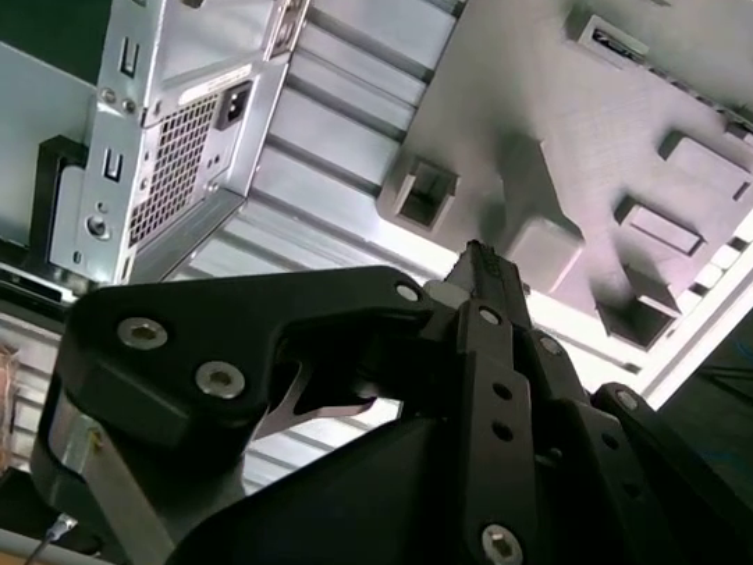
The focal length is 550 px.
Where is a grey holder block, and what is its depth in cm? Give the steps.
Location: (685, 153)
Endpoints: (664, 143), (748, 190)
Apparent size = √((748 - 664)² + (190 - 143)²) = 96 px
Physical size ≈ 6.0 cm
Distance from the camera = focal length × physical size / apparent size = 550 × 6.0 / 96 = 34.4 cm
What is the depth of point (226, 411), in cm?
7.1
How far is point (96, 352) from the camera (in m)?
0.070
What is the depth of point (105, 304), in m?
0.077
